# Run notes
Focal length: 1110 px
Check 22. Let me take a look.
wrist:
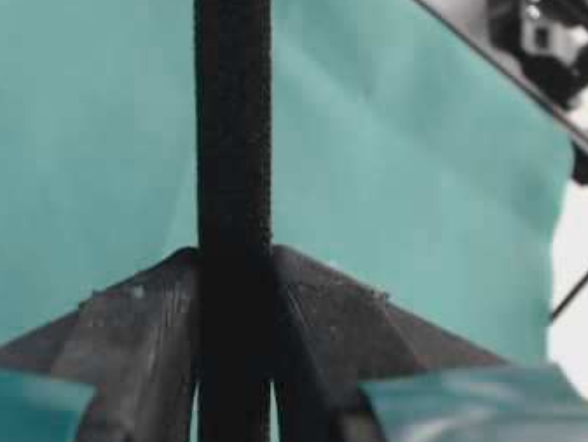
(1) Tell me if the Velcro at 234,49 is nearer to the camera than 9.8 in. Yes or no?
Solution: Yes.
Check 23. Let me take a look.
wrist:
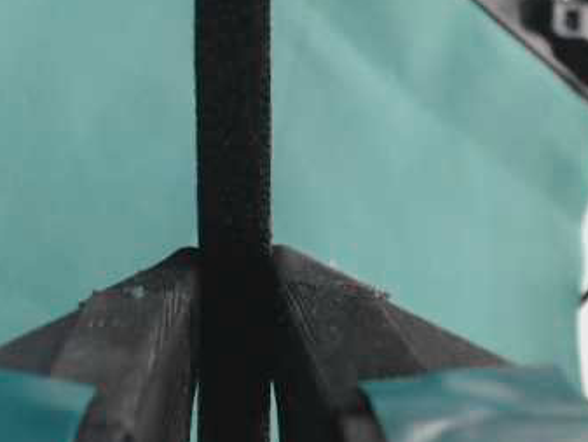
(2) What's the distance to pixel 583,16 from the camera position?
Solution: 31.6 in.
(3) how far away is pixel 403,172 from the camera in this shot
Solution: 21.4 in.
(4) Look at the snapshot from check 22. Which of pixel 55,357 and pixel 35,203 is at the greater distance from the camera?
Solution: Pixel 35,203.
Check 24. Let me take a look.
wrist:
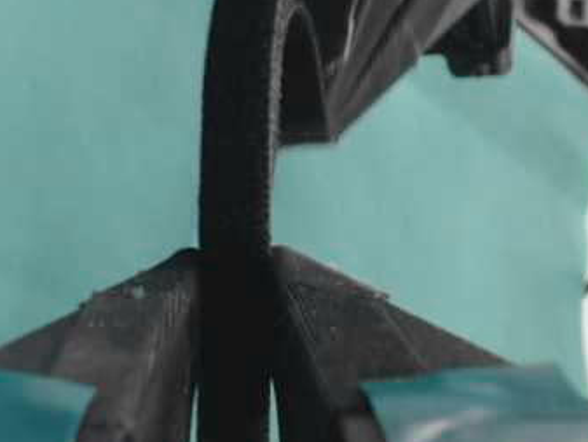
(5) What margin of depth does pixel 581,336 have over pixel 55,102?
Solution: 6.6 in.
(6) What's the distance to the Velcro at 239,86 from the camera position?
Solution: 5.7 in.
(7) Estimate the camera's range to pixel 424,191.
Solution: 21.3 in.
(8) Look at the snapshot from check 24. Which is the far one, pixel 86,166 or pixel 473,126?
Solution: Pixel 473,126.
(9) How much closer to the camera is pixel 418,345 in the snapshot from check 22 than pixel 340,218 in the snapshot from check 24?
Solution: 15.0 in.
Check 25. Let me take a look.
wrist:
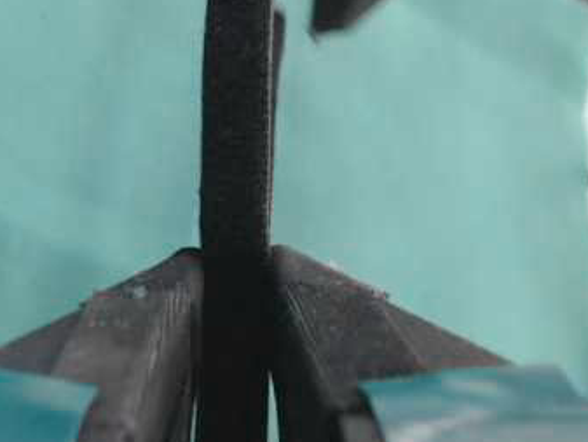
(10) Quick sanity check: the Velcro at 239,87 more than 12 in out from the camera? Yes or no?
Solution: No.
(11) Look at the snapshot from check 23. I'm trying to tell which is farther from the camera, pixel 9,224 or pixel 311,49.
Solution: Pixel 311,49.
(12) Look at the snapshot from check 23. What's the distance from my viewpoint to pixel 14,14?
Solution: 16.5 in.
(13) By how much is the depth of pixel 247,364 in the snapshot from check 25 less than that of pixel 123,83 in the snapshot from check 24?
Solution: 11.2 in.
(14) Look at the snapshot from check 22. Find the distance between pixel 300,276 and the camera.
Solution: 5.1 in.
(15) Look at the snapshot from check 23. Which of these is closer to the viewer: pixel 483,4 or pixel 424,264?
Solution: Pixel 424,264.
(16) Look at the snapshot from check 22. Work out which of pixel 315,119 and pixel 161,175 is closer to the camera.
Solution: Pixel 161,175.
